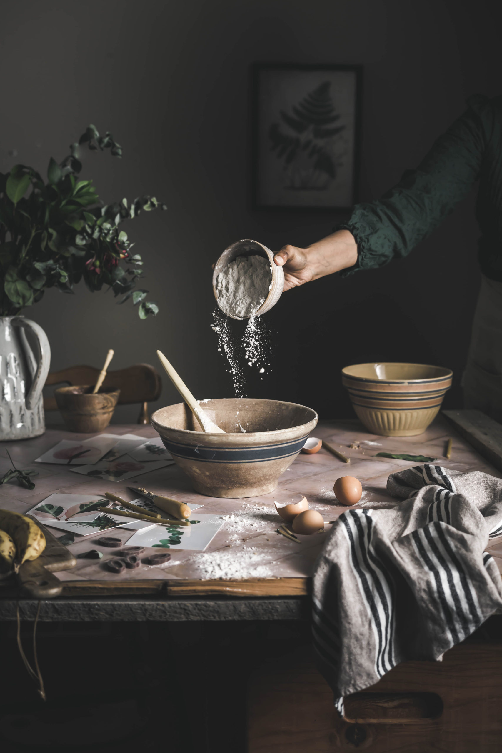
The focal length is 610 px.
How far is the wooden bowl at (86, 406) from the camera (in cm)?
157.5
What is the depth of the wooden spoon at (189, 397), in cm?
123.4
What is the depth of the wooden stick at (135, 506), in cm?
102.8
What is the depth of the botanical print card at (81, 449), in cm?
138.9
